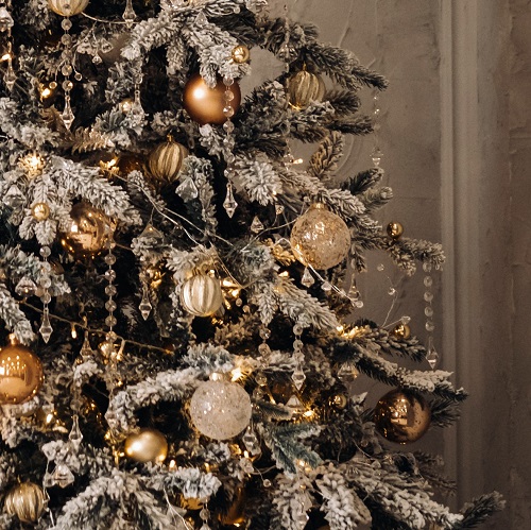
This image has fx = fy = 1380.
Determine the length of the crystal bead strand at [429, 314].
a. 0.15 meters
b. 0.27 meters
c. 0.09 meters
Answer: a
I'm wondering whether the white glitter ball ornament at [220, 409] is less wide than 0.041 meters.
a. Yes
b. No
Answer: b
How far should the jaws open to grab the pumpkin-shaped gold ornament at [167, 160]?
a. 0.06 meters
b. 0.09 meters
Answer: a
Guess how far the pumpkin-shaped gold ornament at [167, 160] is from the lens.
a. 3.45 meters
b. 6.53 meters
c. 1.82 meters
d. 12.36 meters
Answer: c
